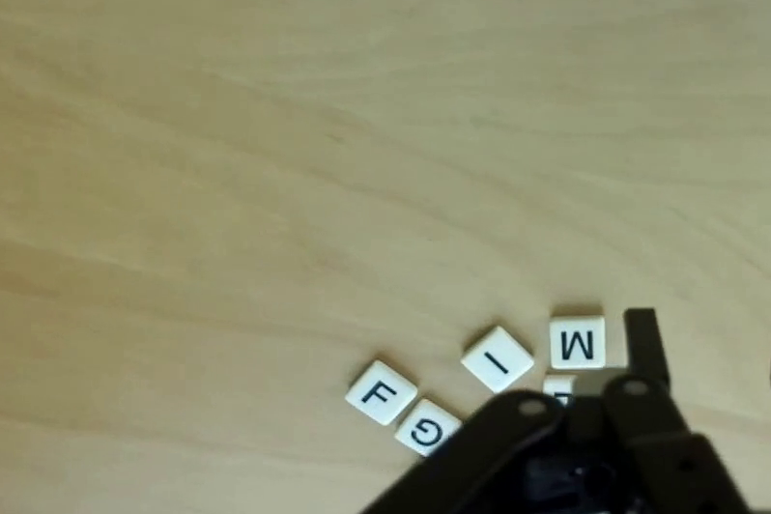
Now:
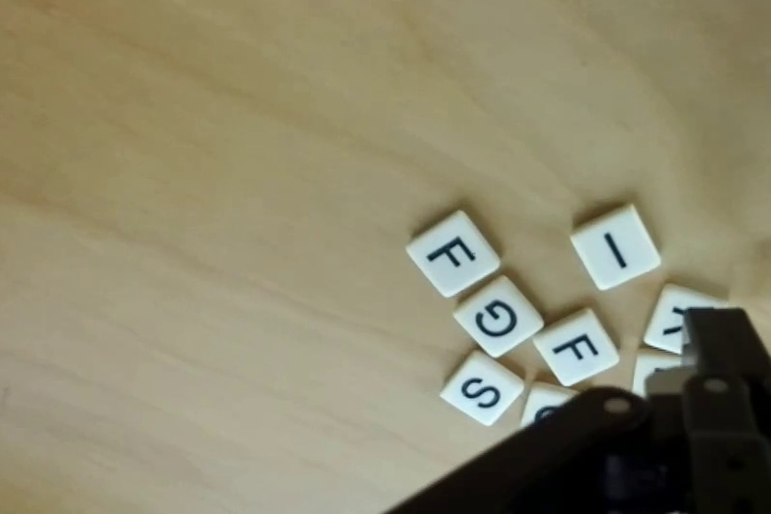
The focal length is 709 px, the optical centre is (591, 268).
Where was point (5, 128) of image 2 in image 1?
[47, 382]
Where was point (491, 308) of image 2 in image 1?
[420, 425]
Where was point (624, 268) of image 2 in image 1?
[507, 373]
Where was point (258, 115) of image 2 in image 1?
[216, 330]
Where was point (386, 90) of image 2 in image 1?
[299, 291]
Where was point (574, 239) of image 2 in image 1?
[464, 361]
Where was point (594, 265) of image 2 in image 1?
[484, 376]
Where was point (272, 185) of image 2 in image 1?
[239, 375]
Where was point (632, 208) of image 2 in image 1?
[500, 329]
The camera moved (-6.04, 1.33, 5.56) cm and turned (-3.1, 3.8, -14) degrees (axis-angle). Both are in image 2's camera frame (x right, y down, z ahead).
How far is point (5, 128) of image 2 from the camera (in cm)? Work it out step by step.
In image 1: (47, 382)
Lens distortion: small
Corrected for the turn = (47, 382) rotated by (3.1, -3.8, 14) degrees = (-38, 201)
Parallax in y = 201 - 128 = 73 px
Pixels from centre = 201 - 268 = -67 px
Depth = (focal length * move down - pixels from centre * move ahead) / parallax = (709 * 1.33 - (-67) * 5.56) / 73 = (942.97 - (-372.52)) / 73 = 1315.49 / 73 = 18.0 cm
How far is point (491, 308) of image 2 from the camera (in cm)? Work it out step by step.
In image 1: (420, 425)
Lens distortion: small
Corrected for the turn = (420, 425) rotated by (3.1, -3.8, 14) degrees = (343, 336)
Parallax in x = 343 - 491 = -148 px
Pixels from centre = 343 - 591 = -248 px
Depth = (focal length * move right - pixels from centre * move ahead) / parallax = (709 * (-6.04) - (-248) * 5.56) / (-148) = (-4282.36 - (-1378.88)) / (-148) = -2903.48 / (-148) = 19.6 cm
